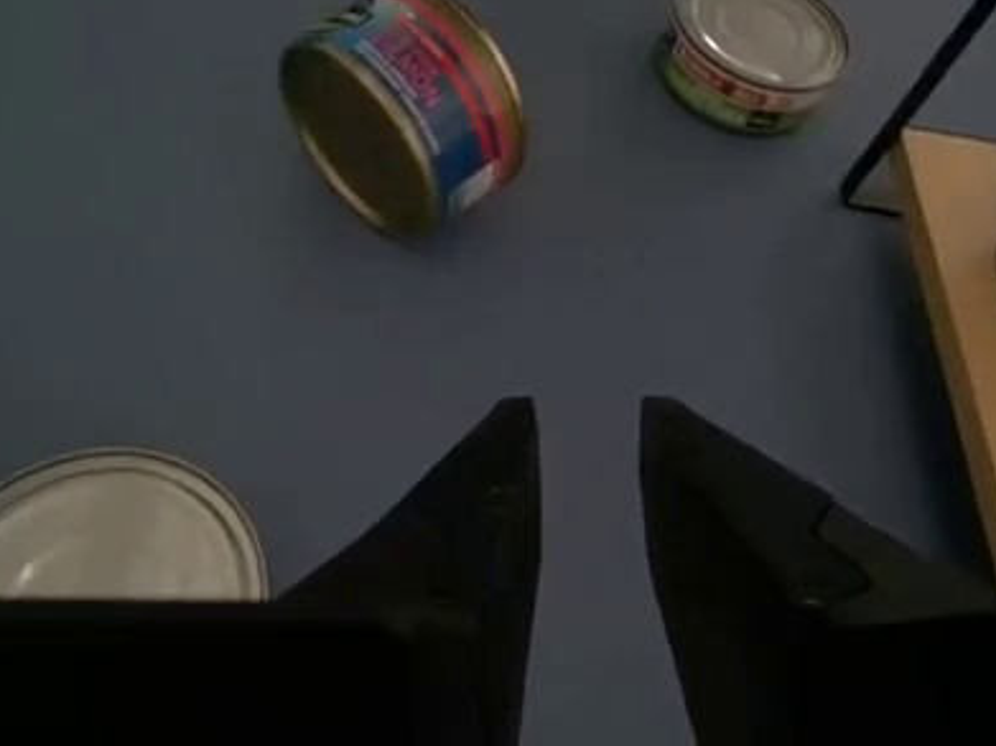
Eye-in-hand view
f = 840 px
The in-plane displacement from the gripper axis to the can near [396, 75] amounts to 5cm to the left and 3cm up.
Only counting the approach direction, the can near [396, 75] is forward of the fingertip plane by 17cm.
